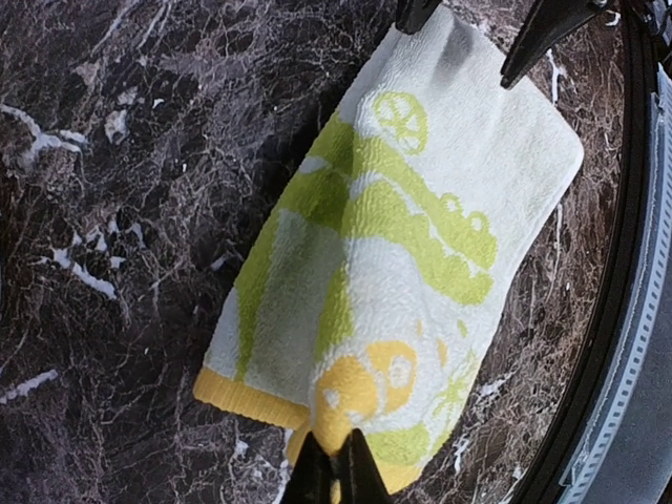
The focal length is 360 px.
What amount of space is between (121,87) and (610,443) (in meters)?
0.474

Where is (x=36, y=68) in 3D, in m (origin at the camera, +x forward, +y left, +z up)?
(0.126, 0.150, 0.095)

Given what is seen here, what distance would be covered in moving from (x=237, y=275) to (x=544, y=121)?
0.180 m

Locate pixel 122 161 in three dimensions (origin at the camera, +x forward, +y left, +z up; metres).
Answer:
(0.143, 0.093, 0.042)

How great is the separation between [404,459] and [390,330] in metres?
0.058

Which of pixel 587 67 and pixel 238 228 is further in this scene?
pixel 587 67

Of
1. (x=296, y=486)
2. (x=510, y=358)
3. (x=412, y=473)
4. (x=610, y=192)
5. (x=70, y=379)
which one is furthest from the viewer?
(x=610, y=192)

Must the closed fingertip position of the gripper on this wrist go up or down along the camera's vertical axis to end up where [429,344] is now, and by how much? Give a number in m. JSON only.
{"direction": "up", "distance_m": 0.026}

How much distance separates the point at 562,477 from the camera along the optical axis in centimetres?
22.7

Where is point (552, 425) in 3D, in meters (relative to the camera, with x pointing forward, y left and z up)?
(0.218, -0.174, -0.133)

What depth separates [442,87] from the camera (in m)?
0.155

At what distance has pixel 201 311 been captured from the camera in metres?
0.155

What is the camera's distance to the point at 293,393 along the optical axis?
14.9 centimetres

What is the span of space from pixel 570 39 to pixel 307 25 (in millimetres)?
226

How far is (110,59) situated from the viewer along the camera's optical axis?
13.8 centimetres

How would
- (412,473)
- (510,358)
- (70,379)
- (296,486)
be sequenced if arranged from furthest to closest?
(510,358) → (70,379) → (412,473) → (296,486)

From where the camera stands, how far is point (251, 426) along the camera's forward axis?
0.532 feet

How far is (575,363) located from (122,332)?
0.977 ft

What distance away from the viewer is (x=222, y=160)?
0.508 ft

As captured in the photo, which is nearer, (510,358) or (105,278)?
(105,278)

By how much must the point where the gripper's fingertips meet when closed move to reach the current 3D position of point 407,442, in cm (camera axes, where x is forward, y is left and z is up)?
(1.5, -2.5, -1.0)

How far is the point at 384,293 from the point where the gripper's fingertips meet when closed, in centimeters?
4.5

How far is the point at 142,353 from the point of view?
14.8 cm

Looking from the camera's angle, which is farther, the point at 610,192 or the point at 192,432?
the point at 610,192

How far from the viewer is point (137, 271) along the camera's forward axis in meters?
0.147

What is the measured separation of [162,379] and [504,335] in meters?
0.192

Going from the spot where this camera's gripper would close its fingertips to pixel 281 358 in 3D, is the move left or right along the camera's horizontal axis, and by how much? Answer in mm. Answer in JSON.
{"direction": "left", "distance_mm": 22}
